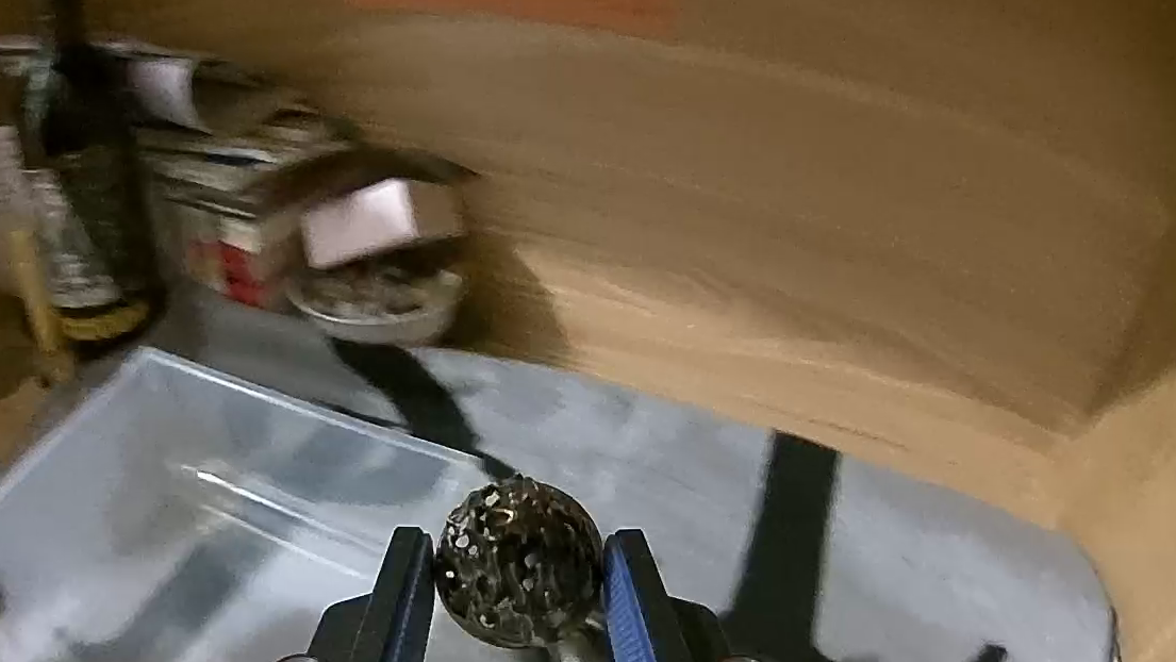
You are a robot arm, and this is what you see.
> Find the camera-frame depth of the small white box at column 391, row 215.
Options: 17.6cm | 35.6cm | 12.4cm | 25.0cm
35.6cm
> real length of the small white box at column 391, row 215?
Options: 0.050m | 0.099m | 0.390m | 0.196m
0.099m
